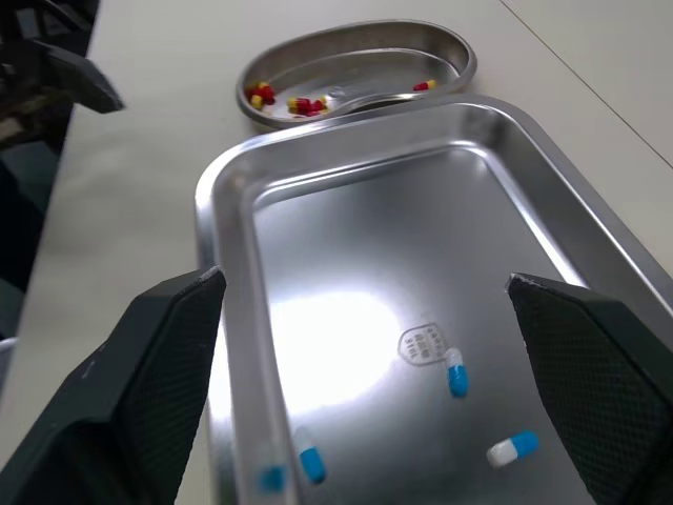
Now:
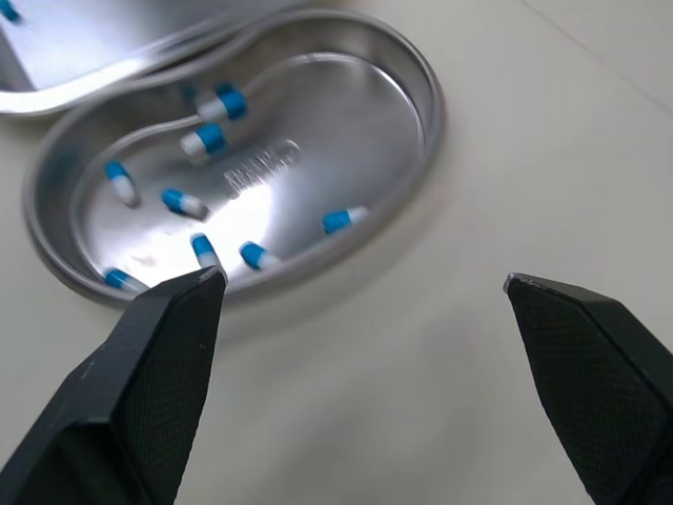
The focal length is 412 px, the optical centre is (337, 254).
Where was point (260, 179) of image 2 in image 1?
out of view
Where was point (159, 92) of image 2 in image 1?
out of view
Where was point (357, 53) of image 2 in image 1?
out of view
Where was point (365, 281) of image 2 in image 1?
out of view
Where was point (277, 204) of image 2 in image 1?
out of view
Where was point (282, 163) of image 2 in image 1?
out of view
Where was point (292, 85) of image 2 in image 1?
out of view
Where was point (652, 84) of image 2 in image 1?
out of view
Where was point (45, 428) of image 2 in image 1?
on the gripper
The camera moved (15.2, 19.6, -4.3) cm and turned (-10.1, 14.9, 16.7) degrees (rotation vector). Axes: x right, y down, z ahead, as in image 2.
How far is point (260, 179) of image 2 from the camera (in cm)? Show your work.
Same point in image 1: out of view, so can't triangulate
Depth ≈ 18.5 cm
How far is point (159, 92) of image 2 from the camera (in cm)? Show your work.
Same point in image 1: out of view, so can't triangulate
Depth ≈ 18.3 cm
